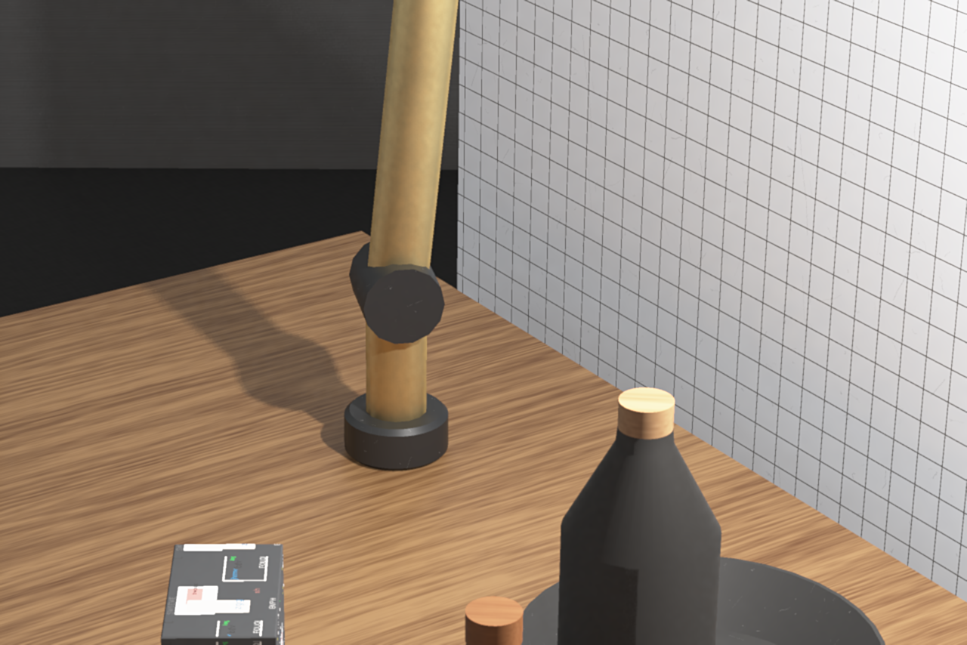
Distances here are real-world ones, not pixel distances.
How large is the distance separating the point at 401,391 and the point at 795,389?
1.123ft

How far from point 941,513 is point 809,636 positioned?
29.5 cm

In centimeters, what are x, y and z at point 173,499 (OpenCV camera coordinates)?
(-22.9, 13.1, 199.0)

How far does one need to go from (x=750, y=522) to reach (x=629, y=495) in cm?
54.5

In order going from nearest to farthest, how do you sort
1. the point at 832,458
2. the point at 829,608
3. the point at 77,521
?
the point at 829,608 < the point at 77,521 < the point at 832,458

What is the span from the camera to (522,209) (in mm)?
2444

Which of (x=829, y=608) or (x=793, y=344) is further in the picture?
(x=793, y=344)

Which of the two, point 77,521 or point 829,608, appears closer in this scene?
point 829,608

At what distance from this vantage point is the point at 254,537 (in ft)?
6.365

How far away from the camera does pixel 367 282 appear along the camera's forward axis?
198.4 centimetres

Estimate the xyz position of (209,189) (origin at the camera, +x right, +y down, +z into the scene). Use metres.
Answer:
(-0.508, -0.248, 5.014)

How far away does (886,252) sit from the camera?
6.675 ft

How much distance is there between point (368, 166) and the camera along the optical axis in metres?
5.116

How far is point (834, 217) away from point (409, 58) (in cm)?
37.4

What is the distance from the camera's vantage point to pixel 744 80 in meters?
2.132

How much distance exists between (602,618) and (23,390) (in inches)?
32.60

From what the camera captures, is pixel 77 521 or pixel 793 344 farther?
pixel 793 344

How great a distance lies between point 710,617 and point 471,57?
1.071 metres

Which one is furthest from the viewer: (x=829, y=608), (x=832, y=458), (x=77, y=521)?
(x=832, y=458)

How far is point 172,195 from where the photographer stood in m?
4.980

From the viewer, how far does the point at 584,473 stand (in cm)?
203.6

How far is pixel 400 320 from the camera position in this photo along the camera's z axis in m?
1.988

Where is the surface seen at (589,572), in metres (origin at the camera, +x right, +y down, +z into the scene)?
(0.057, 0.134, 1.450)
